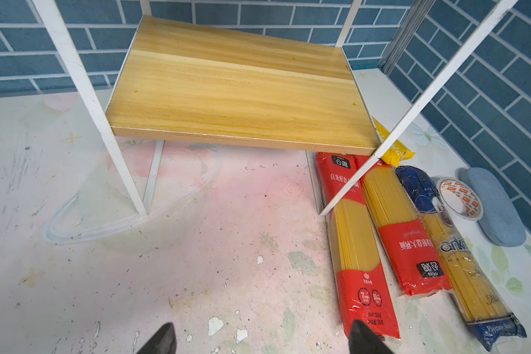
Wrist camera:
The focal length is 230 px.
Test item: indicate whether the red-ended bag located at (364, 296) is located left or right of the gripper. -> Pretty sure it's right.
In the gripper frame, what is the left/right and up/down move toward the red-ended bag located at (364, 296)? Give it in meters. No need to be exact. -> Move the gripper 0.13 m right and 0.16 m down.
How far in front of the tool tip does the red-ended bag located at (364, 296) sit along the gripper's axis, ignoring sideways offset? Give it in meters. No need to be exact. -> Looks like 0.15 m.
